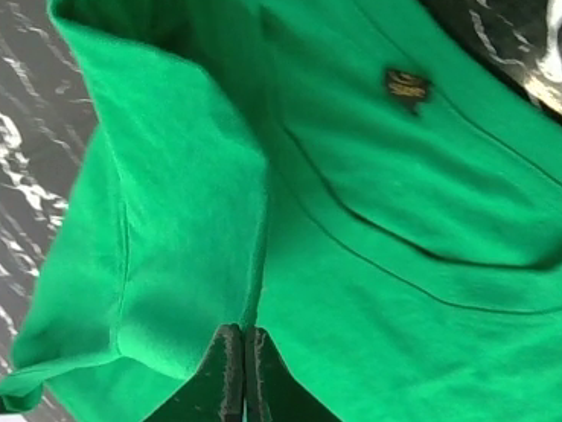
I'd like the distance from the camera to the spot at 198,95.
21.5cm, roughly.
How far away from the viewer does the spot at 495,203 sit?
I'd say 21.4cm.
how far away is the spot at 238,23 from the camera in this shot
It's roughly 23.2cm from the lens.
What's the range from the camera to the spot at 530,171?
Roughly 20.2cm from the viewpoint.
distance from camera to the spot at 390,179?
Close to 23.4cm.
The spot at 218,121 is how far from the camera?
It's roughly 21.4cm from the lens.
